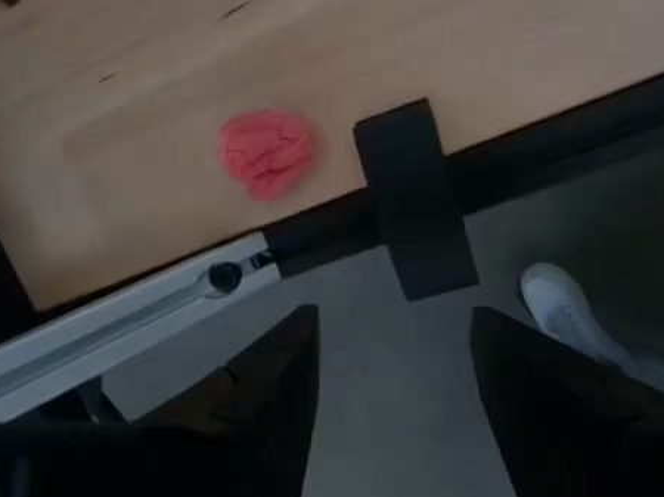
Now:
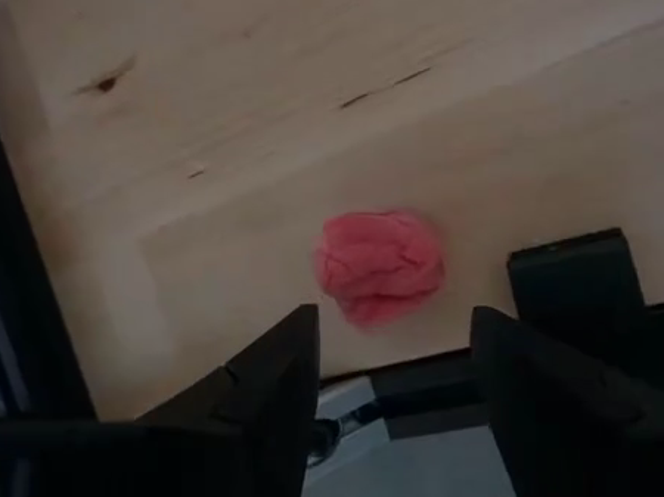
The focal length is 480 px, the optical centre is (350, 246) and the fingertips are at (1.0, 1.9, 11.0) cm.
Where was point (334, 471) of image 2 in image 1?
[235, 302]
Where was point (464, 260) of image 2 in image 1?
[325, 131]
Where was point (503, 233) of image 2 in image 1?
[349, 109]
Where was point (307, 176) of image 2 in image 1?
[202, 77]
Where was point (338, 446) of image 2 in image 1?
[240, 284]
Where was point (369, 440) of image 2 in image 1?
[264, 278]
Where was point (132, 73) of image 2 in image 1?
out of view
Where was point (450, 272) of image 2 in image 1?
[317, 141]
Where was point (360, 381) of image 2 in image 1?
[255, 235]
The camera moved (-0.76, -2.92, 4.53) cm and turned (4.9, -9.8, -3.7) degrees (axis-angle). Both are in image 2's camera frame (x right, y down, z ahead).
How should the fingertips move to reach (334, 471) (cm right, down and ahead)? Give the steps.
In image 1: (235, 302)
Lens distortion: small
With the camera's turn undone = (235, 302) rotated by (-4.9, 9.8, 3.7) degrees = (314, 337)
Disparity in y = 337 - 471 = -134 px
Pixels from centre = 337 - 246 = 91 px
Depth = (focal length · move down - pixels from centre · move ahead) / disparity = (480 · (-2.92) - 91 · 4.53) / (-134) = (-1401.6 - 412.23) / (-134) = -1813.83 / (-134) = 13.5 cm
Right of the camera = (x - centre x) · depth / focal length = (334 - 350) · 13.5 / 480 = -0.5 cm
Down from the camera = (y - centre y) · depth / focal length = (471 - 246) · 13.5 / 480 = 6.3 cm
From the fingertips = (right, down, depth) - fingertips = (-0.5, 6.3, 13.5) - (1.0, 1.9, 11.0) = (-1.5, 4.4, 2.5) cm
Would the fingertips close on that exact spot? no
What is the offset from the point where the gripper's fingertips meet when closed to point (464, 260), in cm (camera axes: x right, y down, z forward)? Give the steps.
In image 1: (325, 131)
Lens distortion: small
With the camera's turn undone = (325, 131) rotated by (-4.9, 9.8, 3.7) degrees = (413, 174)
Disparity in y = 174 - 260 = -86 px
Pixels from centre = 174 - 246 = -72 px
Depth = (focal length · move down - pixels from centre · move ahead) / disparity = (480 · (-2.92) - (-72) · 4.53) / (-86) = (-1401.6 - (-326.16)) / (-86) = -1075.44 / (-86) = 12.5 cm
Right of the camera = (x - centre x) · depth / focal length = (464 - 350) · 12.5 / 480 = 3.0 cm
Down from the camera = (y - centre y) · depth / focal length = (260 - 246) · 12.5 / 480 = 0.4 cm
From the fingertips = (right, down, depth) - fingertips = (3.0, 0.4, 12.5) - (1.0, 1.9, 11.0) = (2.0, -1.5, 1.5) cm
Would the fingertips close on that exact spot? no
